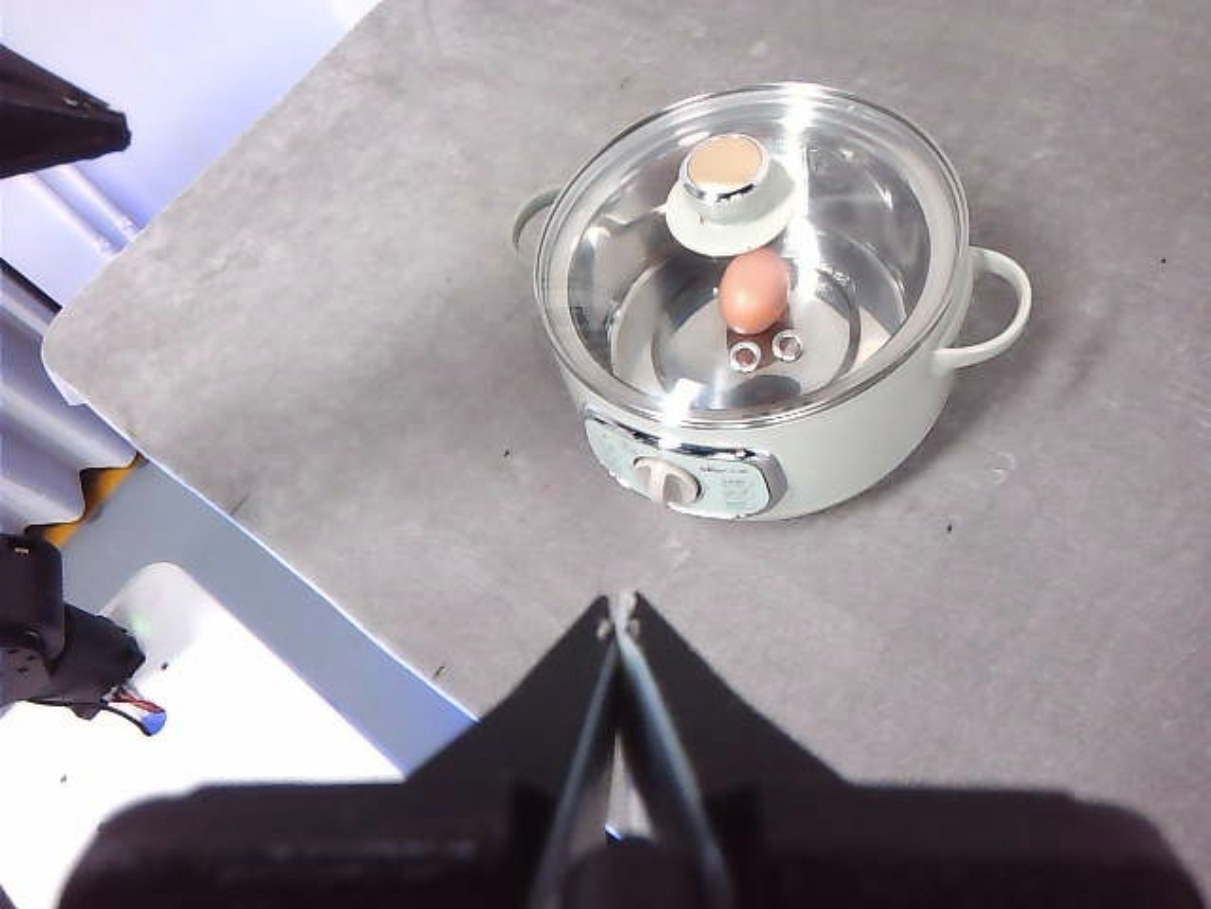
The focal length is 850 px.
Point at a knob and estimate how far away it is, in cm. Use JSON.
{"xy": [666, 483], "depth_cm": 46.8}
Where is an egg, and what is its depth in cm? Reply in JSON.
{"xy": [754, 285], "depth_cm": 52.0}
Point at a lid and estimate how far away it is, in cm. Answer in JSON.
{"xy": [725, 207], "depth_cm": 43.1}
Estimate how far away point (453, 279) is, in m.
0.708
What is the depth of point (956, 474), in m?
0.531
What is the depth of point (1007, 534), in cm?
50.6
